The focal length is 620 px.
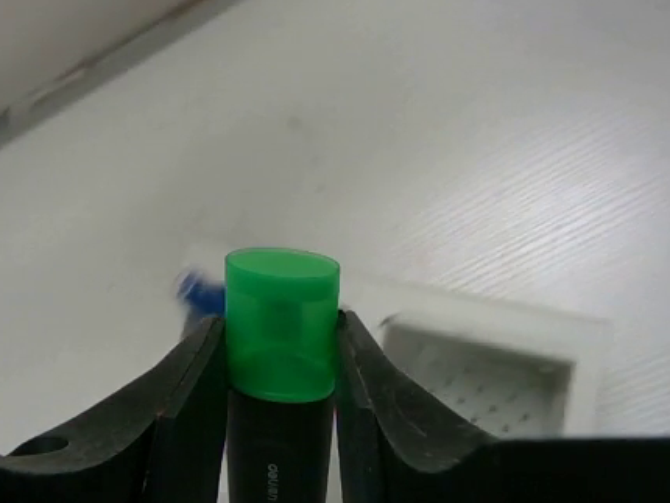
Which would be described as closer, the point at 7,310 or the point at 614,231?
the point at 614,231

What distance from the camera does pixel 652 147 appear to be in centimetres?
36.5

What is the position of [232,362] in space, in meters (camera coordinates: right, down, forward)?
(-0.023, 0.025, 0.137)

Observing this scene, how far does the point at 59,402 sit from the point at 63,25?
0.949 feet

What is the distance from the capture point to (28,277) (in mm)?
474

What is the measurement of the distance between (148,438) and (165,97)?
433 millimetres

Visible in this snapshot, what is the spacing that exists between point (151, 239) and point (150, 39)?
0.556 feet

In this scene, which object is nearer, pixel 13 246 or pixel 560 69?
pixel 560 69

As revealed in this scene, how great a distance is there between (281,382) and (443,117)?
0.30m

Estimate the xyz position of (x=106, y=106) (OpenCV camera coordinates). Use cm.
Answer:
(-18.4, -11.7, 48.5)

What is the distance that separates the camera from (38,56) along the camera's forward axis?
486 mm

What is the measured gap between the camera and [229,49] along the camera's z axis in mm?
462

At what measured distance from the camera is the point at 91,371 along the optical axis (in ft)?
1.45

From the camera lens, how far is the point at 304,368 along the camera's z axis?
136mm

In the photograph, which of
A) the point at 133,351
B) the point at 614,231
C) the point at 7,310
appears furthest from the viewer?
the point at 7,310

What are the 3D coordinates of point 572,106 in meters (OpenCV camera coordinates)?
(0.145, -0.089, 0.382)

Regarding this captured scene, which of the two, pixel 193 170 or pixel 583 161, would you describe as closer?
pixel 583 161

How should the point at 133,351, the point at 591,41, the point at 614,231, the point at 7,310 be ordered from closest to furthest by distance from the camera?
the point at 614,231
the point at 591,41
the point at 133,351
the point at 7,310

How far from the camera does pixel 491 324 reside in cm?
24.7

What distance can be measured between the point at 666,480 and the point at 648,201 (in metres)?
0.37

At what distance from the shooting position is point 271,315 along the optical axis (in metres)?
0.13

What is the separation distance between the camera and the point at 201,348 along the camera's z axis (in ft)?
0.38

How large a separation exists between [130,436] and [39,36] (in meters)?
0.48
